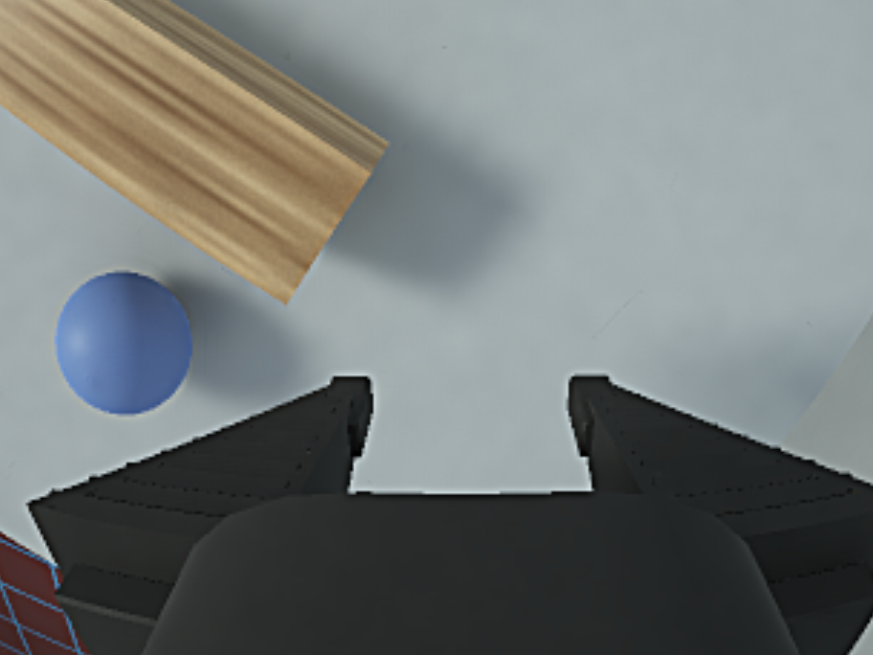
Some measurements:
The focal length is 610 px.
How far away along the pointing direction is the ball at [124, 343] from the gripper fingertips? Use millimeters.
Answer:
Approx. 29 millimeters.
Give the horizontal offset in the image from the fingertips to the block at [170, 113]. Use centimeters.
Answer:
Left: 6.2 centimeters.
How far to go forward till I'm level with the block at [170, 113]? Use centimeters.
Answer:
Approx. 2.9 centimeters.
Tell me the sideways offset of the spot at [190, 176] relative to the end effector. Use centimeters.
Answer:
Left: 5.9 centimeters.
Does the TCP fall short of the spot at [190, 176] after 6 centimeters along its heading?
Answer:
No.
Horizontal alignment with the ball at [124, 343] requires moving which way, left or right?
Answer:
Left.
